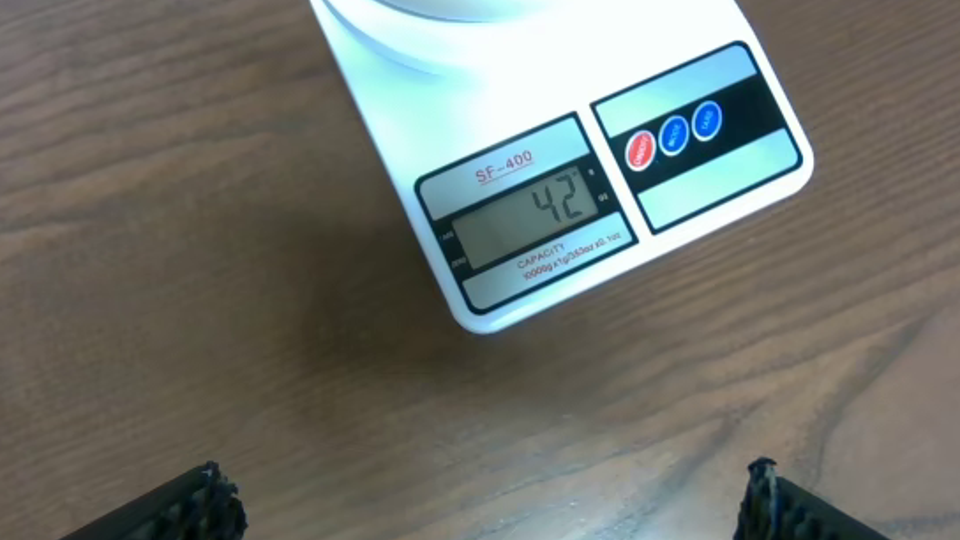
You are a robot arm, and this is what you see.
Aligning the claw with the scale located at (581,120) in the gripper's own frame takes 33 mm to the right and 40 mm up.
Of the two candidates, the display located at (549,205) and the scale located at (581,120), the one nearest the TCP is the display.
